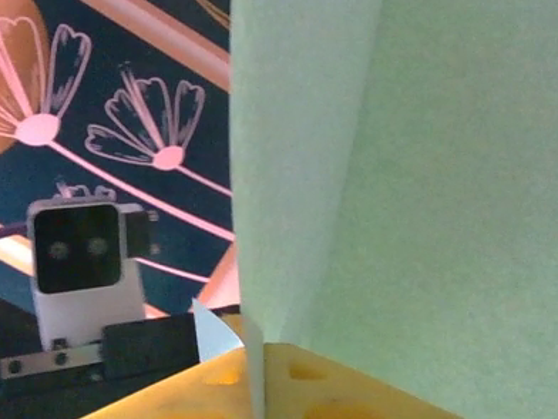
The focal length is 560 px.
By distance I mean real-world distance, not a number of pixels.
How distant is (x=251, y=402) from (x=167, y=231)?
69.6cm

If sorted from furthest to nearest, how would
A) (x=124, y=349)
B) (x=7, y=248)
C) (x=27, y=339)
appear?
(x=7, y=248) → (x=27, y=339) → (x=124, y=349)

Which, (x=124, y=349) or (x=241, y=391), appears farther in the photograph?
(x=124, y=349)

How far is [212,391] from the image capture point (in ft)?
0.250

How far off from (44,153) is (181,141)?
0.176 m

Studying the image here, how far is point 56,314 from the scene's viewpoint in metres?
0.262

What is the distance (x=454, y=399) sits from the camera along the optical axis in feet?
0.559

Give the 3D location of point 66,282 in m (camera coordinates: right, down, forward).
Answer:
(-0.100, 0.034, 0.262)

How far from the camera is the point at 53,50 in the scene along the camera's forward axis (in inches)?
26.54

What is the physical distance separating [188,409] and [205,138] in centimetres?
67.2

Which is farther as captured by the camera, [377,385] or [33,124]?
[33,124]

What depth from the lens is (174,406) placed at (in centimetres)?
7.3

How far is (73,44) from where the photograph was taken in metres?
0.676

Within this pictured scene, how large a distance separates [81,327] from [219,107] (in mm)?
493

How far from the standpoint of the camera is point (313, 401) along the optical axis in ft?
0.242

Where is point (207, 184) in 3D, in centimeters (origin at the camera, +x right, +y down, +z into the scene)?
(-9.6, -3.4, 74.3)

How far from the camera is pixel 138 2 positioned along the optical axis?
0.674 m
